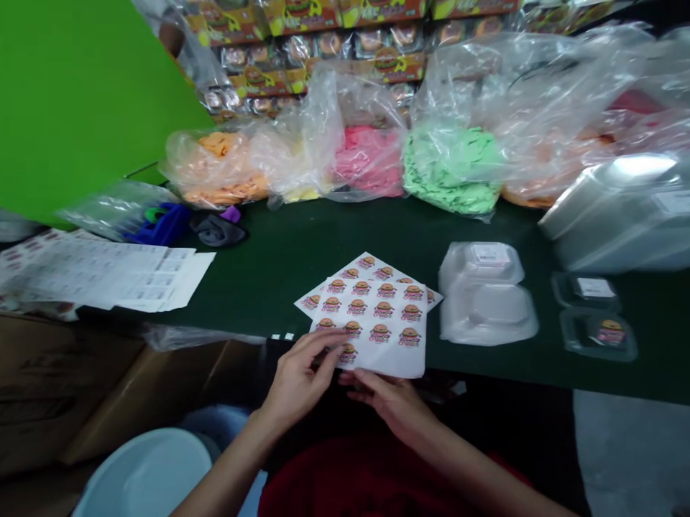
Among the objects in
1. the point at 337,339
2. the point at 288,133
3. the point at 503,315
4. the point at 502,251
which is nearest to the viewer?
the point at 503,315

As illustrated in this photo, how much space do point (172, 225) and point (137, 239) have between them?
0.08m

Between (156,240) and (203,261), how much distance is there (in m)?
0.15

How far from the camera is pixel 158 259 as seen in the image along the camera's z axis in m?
0.53

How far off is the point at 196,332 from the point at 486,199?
0.87 metres

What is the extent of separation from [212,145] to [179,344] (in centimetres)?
72.6

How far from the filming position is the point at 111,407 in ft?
1.83

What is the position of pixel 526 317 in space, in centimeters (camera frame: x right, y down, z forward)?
(20.3, 8.7, 24.1)

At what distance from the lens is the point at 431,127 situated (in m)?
0.43

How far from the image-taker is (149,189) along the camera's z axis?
64.2cm

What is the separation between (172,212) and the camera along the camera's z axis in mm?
584

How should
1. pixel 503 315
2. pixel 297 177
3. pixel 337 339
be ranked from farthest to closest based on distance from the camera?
pixel 297 177, pixel 337 339, pixel 503 315

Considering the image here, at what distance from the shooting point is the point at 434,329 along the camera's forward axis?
36.2 cm

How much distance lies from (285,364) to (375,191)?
50.7cm

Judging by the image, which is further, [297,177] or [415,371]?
[297,177]

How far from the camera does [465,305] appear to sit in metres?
0.27

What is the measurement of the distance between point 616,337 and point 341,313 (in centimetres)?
40.1

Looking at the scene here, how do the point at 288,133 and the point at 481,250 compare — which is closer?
the point at 481,250

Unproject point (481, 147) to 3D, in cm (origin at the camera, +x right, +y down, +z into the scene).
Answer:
(27.7, -29.6, 44.9)

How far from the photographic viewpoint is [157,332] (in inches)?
26.32

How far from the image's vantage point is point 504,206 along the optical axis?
526 millimetres

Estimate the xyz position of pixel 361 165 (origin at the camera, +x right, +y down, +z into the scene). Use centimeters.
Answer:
(3.8, -27.0, 50.6)

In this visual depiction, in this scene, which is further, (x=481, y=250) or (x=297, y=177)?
(x=297, y=177)
